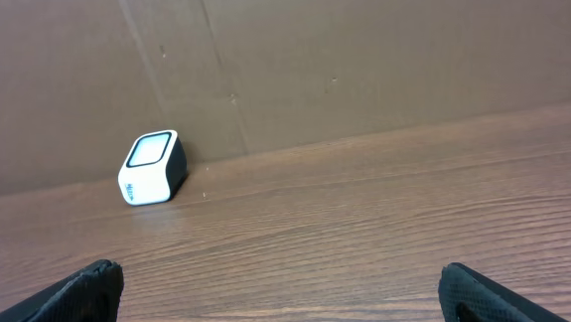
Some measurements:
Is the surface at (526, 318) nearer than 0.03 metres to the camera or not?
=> no
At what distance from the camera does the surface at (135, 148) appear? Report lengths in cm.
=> 59.1 centimetres
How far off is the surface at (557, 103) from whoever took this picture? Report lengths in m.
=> 0.559 metres
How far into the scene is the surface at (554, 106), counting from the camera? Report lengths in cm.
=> 55.4 centimetres
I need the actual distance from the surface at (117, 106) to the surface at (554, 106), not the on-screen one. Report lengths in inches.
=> 32.1 inches
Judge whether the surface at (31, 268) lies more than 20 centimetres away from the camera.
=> yes
